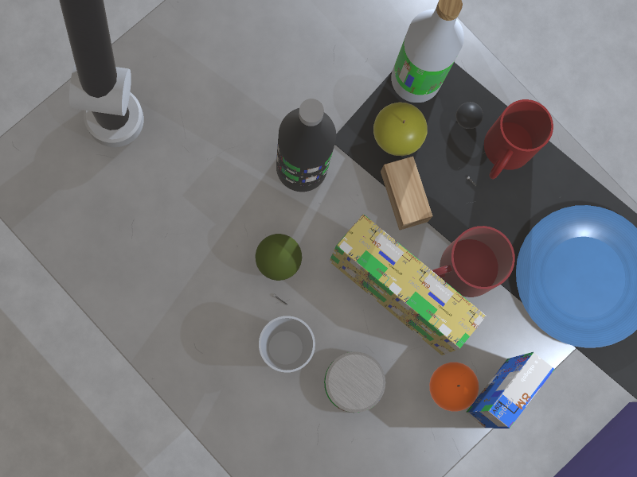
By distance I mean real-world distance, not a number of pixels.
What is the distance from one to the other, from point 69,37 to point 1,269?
4.078ft

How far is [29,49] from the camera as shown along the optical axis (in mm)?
2569

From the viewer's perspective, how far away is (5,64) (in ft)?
8.399

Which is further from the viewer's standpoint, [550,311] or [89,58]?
[550,311]

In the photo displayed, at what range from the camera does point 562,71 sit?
263.0 centimetres

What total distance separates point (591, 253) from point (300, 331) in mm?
446

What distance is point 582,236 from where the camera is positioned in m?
1.652

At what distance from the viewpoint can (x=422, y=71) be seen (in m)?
1.533

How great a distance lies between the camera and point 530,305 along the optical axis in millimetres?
1621

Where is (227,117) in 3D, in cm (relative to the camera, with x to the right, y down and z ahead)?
(-13.5, -18.0, 166.0)

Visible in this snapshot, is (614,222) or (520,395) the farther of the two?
(614,222)

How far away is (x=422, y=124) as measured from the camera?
1.608 meters

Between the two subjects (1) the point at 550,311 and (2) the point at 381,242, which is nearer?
(2) the point at 381,242

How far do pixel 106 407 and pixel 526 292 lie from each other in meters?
1.160

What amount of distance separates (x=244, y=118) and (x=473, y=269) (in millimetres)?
404

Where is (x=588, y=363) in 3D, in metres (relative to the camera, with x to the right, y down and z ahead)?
(0.607, 0.282, 2.519)

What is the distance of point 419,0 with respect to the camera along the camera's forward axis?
1706 millimetres
